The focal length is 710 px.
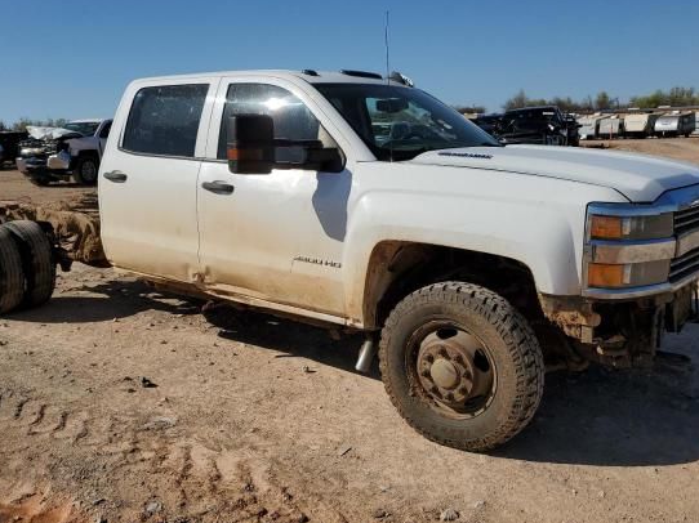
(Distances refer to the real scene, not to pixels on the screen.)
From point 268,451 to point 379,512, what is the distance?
2.62ft

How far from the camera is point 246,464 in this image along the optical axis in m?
3.61

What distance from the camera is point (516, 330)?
3509mm

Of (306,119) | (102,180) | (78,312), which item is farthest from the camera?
(78,312)

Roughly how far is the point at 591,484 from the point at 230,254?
8.44 ft

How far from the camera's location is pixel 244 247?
15.1ft

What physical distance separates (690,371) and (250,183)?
293 cm

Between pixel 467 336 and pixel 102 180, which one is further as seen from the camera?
pixel 102 180

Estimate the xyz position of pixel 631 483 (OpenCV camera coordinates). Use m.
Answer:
(1.35, 1.07, 3.46)

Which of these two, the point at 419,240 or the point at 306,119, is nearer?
the point at 419,240

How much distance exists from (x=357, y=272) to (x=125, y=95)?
2.76 metres

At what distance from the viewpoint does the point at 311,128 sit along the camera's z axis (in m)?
4.36

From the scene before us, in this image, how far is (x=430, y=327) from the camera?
12.5 ft

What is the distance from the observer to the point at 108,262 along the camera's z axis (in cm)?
600

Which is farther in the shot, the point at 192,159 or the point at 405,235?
the point at 192,159

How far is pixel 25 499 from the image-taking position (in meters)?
3.28

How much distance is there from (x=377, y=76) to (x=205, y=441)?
2.98 metres

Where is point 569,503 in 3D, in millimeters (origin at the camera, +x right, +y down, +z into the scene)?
(1003, 1103, 3285)

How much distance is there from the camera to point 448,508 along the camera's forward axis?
3227 millimetres

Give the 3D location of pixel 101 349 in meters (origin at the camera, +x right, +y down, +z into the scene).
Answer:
(-1.89, 0.67, 5.41)

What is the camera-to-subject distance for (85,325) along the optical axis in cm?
608

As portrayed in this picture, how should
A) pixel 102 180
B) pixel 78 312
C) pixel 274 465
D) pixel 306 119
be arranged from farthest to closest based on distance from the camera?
pixel 78 312 → pixel 102 180 → pixel 306 119 → pixel 274 465

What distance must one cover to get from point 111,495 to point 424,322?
5.75 ft
